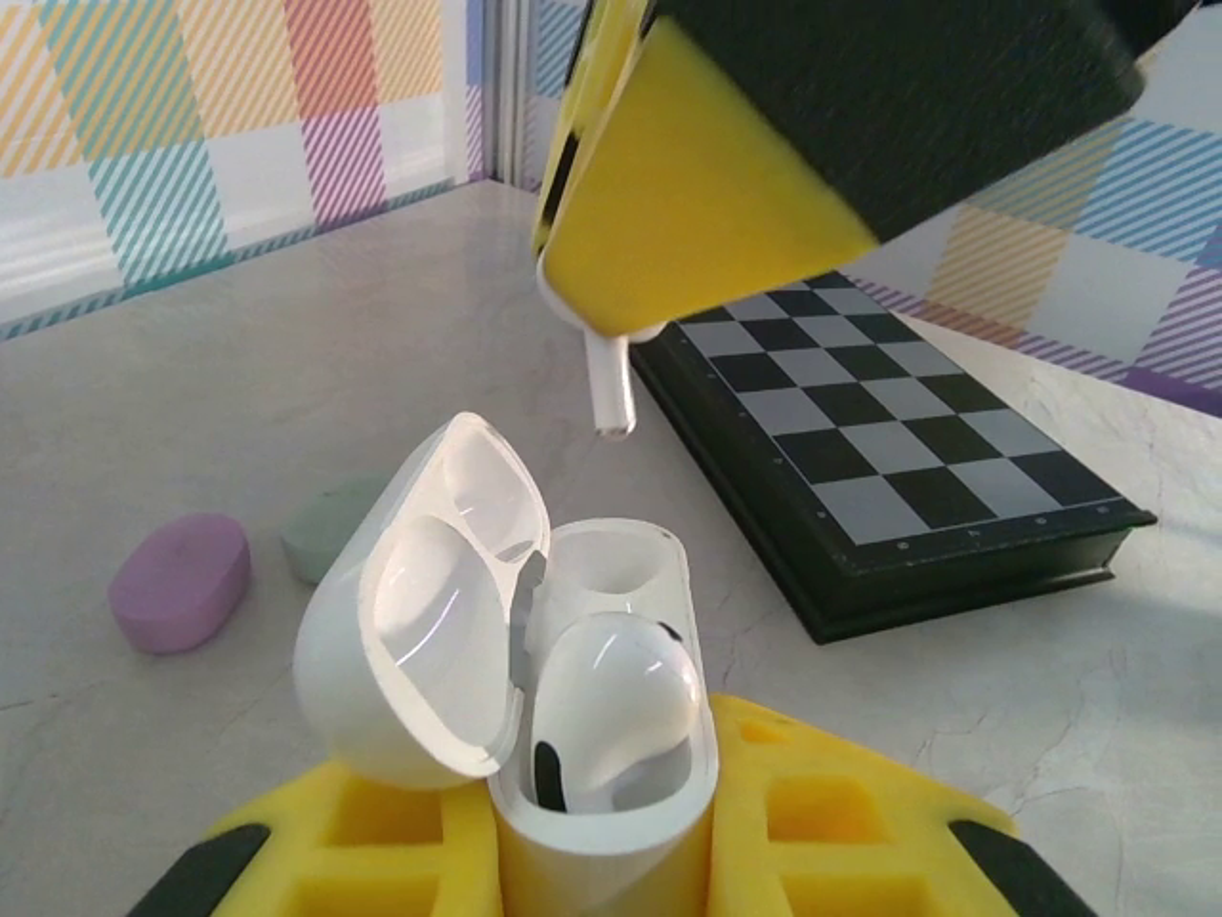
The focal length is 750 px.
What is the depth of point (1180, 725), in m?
0.314
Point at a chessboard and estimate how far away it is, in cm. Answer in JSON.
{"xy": [898, 497], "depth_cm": 35.1}
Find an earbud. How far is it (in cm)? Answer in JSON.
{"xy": [617, 692], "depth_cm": 6.4}
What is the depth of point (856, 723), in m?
0.297
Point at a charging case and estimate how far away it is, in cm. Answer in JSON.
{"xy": [413, 696], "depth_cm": 5.8}
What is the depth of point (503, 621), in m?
0.077
